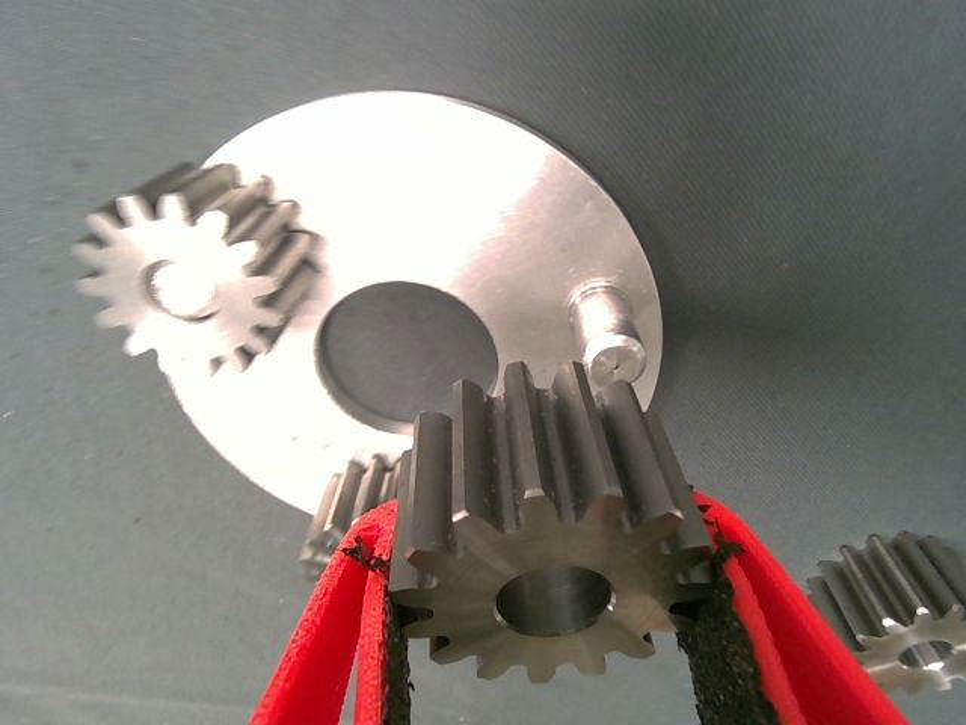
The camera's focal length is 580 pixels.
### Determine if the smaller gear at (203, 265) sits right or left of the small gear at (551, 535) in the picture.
Left

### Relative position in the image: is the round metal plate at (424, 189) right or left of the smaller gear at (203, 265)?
Right

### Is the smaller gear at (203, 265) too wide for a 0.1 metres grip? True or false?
False

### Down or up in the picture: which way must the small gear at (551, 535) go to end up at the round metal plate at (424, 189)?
Up

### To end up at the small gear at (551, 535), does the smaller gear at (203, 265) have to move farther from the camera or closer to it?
Closer

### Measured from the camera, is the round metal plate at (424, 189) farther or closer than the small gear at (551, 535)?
Farther

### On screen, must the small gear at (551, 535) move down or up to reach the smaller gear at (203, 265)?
Up

